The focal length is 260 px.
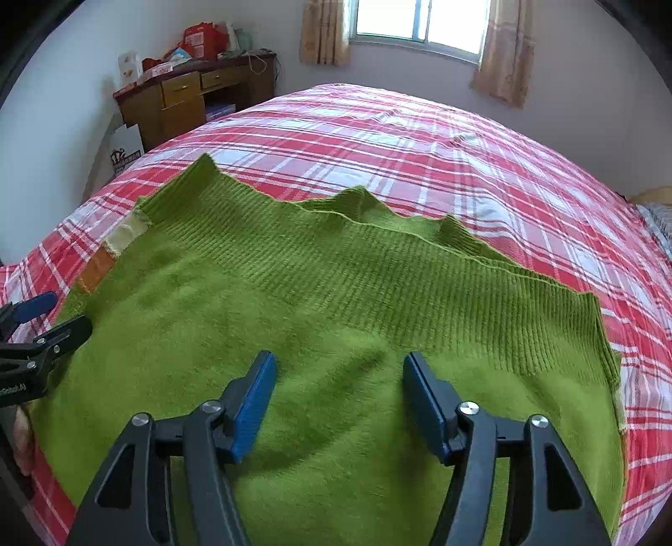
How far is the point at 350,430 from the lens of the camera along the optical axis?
0.098 meters

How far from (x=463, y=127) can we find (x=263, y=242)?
2.020 feet

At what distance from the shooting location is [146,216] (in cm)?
16.2

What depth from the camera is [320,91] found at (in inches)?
26.51

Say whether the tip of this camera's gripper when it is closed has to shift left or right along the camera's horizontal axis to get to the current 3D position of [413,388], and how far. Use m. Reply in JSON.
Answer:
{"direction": "right", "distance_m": 0.030}

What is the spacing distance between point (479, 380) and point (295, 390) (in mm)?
89

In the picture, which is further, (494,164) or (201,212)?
(494,164)

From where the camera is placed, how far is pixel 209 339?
12.0 cm

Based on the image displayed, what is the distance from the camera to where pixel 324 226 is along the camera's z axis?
179mm

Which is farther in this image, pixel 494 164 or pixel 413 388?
pixel 494 164

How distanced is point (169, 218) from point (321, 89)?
850 mm

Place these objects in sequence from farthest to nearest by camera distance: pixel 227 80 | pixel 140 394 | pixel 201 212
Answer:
pixel 227 80
pixel 201 212
pixel 140 394

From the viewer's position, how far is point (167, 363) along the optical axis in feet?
0.355

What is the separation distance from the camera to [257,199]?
191 millimetres

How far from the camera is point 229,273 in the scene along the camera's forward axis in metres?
0.151

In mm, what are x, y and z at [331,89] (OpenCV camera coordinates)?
(-25, -705, 713)

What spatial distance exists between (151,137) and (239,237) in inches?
61.26

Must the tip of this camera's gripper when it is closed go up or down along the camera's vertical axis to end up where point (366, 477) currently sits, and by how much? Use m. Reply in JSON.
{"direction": "down", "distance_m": 0.040}

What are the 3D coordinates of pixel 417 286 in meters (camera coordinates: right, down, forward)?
(0.046, -0.002, 0.147)

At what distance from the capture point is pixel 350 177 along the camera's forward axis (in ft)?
0.809

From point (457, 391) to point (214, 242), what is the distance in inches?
6.94

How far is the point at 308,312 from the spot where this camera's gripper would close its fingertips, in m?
0.030

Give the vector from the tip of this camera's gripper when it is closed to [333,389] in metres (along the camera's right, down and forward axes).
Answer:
(-0.003, 0.008, -0.021)

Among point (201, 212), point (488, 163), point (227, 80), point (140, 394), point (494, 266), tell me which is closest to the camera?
point (140, 394)

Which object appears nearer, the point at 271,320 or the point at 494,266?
the point at 271,320

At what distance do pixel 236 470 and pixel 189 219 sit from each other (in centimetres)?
17.8

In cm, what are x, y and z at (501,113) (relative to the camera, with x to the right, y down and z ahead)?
(107.9, -116.6, 115.6)
